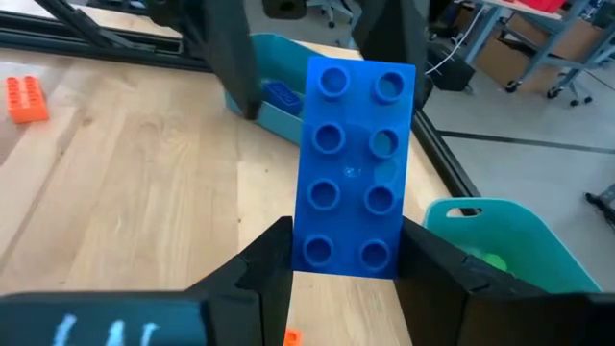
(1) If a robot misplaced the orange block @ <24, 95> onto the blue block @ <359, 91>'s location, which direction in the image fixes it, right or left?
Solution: left
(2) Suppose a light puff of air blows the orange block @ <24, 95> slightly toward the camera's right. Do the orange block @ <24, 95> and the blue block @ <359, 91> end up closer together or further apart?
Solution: closer together
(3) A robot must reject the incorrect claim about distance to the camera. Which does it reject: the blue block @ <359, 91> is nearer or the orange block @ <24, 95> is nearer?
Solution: the orange block is nearer
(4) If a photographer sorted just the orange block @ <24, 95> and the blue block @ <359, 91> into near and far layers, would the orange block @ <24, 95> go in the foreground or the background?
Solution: the background
